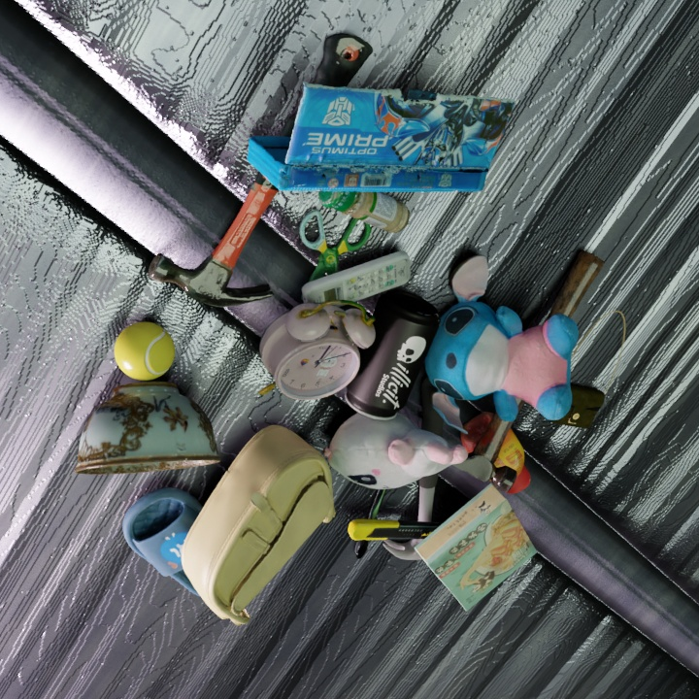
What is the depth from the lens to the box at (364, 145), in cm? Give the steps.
Edges: (251, 137), (502, 140)
Real span across the view ≈ 25.6 cm
Apparent span = sqrt((502 - 251)^2 + (140 - 137)^2) = 251 px
Focal length ≈ 890 px
Distance from the camera = focal length * real span / apparent span = 890 * 25.6 / 251 = 90.8 cm
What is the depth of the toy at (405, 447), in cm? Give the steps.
Edges: (325, 450), (468, 455)
Real span across the view ≈ 18.1 cm
Apparent span = sqrt((468 - 325)^2 + (455 - 450)^2) = 143 px
Distance from the camera = focal length * real span / apparent span = 890 * 18.1 / 143 = 112.7 cm
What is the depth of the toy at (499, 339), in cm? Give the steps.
Edges: (481, 255), (481, 398)
Real span across the view ≈ 17.8 cm
Apparent span = 398 - 255 = 143 px
Distance from the camera = focal length * real span / apparent span = 890 * 17.8 / 143 = 110.8 cm
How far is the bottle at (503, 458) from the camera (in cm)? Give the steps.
Edges: (468, 420), (529, 484)
Real span across the view ≈ 12.4 cm
Apparent span = sqrt((529 - 468)^2 + (484 - 420)^2) = 88 px
Distance from the camera = focal length * real span / apparent span = 890 * 12.4 / 88 = 125.4 cm
